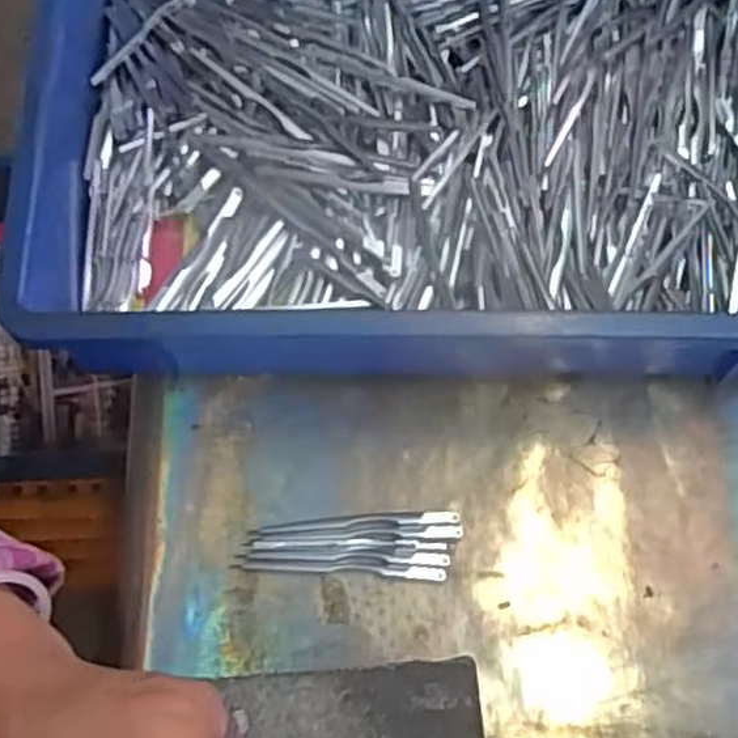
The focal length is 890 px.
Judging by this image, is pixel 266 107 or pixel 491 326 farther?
pixel 266 107

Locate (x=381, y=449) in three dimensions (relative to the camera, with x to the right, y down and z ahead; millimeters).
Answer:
(7, 45, 482)

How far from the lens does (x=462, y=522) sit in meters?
0.462

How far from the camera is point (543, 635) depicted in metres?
0.437

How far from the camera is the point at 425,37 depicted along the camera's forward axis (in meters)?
0.569

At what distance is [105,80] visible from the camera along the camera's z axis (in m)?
0.548

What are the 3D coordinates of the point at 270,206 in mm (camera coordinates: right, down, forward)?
(-54, -88, 523)

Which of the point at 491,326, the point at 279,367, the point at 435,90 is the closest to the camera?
the point at 491,326

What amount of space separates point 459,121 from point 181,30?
17.3cm

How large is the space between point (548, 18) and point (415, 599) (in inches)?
13.99

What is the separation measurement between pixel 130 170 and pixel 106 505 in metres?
0.339

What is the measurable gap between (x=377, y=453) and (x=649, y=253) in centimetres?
18.3

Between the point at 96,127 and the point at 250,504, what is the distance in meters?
0.236

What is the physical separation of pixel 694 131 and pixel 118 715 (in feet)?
1.404

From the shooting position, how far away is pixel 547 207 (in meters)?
0.504

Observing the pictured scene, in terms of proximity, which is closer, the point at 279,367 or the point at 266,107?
the point at 279,367

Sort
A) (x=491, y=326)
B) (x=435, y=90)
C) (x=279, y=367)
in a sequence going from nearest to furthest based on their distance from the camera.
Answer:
1. (x=491, y=326)
2. (x=279, y=367)
3. (x=435, y=90)

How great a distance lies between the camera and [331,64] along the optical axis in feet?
1.801

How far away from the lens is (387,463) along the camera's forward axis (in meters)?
0.479

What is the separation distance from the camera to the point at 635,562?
45.2cm

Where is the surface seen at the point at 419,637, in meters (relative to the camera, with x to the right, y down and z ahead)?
(0.026, 0.137, 0.438)

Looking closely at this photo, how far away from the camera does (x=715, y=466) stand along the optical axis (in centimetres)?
47.1
